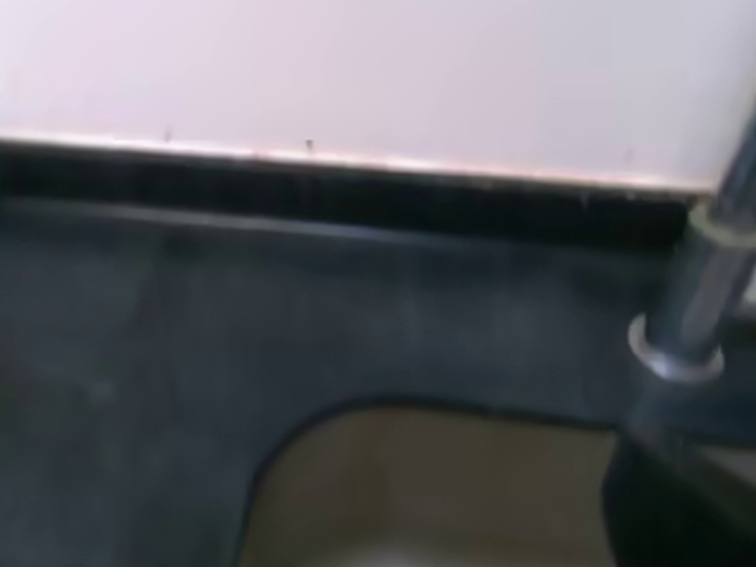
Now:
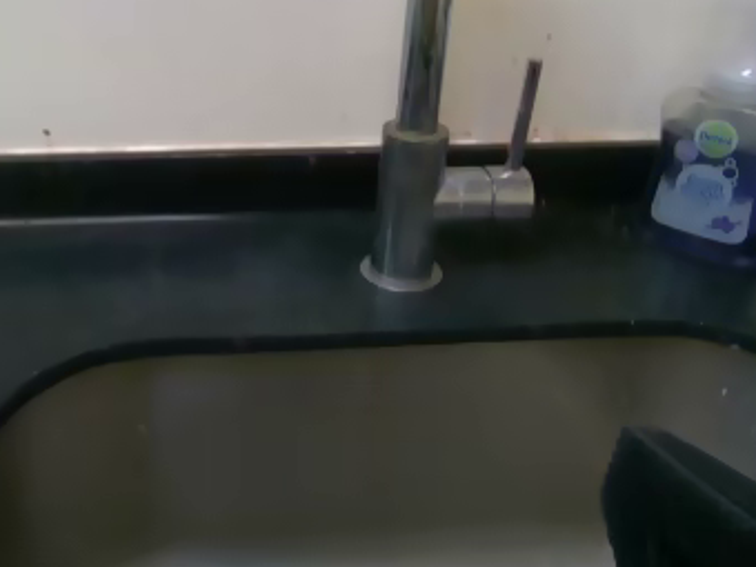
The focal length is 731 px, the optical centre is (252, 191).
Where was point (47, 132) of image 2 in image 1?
[310, 142]
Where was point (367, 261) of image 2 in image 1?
[639, 329]
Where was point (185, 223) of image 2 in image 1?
[438, 244]
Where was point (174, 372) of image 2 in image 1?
[427, 426]
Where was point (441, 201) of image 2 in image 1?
[746, 301]
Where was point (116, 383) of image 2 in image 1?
[371, 429]
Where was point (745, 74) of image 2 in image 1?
out of view
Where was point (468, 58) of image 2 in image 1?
out of view
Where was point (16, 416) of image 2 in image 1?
[286, 461]
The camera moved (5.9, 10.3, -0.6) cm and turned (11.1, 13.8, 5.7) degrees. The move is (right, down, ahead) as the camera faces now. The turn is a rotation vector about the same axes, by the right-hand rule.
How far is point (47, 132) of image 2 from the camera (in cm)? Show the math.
Same point in image 1: (310, 142)
Lens distortion: small
Without the rotation = (310, 142) rotated by (-11.1, -13.8, -5.7) degrees = (134, 288)
Parallax in y = 288 - 132 = 156 px
Pixels from centre = 288 - 191 = 97 px
Depth = (focal length × move down - pixels from centre × move ahead) / parallax = (731 × 10.3 - 97 × (-0.6)) / 156 = (7529.3 - (-58.2)) / 156 = 7587.5 / 156 = 48.6 cm
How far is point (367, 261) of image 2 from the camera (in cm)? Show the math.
Same point in image 1: (639, 329)
Lens distortion: small
Without the rotation = (639, 329) rotated by (-11.1, -13.8, -5.7) degrees = (466, 433)
Parallax in y = 433 - 261 = 172 px
Pixels from centre = 433 - 191 = 242 px
Depth = (focal length × move down - pixels from centre × move ahead) / parallax = (731 × 10.3 - 242 × (-0.6)) / 172 = (7529.3 - (-145.2)) / 172 = 7674.5 / 172 = 44.6 cm
